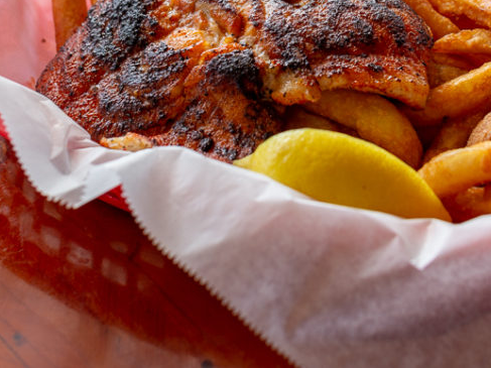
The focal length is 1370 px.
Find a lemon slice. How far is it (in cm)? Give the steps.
Position in the image: (345, 171)
Endpoints: (258, 147), (449, 213)
Apparent size = √((449 − 258)² + (213 − 147)²) = 202 px
Real size ≈ 6.2 cm
Distance from the camera = focal length × real size / apparent size = 1370 × 6.2 / 202 = 42.0 cm
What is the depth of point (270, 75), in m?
0.463
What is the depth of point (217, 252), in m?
0.406
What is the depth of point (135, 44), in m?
0.479
